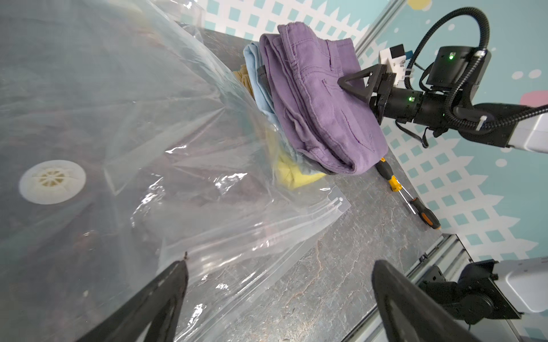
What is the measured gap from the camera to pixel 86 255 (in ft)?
0.72

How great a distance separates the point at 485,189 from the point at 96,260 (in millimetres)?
888

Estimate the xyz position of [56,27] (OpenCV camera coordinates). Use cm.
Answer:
(-37.5, -22.1, 32.5)

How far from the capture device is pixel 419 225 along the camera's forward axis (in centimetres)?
55.3

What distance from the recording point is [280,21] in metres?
0.60

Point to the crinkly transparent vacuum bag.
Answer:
(148, 133)

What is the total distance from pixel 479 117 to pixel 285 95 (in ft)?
0.97

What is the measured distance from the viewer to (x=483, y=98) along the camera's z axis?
53.8 cm

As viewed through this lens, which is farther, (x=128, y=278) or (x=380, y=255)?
(x=380, y=255)

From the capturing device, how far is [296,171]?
0.36 meters

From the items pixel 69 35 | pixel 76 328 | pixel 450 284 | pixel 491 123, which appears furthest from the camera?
pixel 450 284

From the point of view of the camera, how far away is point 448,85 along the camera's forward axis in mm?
317

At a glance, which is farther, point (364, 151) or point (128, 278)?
point (364, 151)

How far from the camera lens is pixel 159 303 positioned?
3.02 inches

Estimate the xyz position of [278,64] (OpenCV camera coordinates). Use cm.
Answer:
(0.4, -15.7, 31.6)

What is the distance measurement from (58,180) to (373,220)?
1.871 feet

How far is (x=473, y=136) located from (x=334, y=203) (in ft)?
0.84

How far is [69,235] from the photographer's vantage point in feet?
0.73
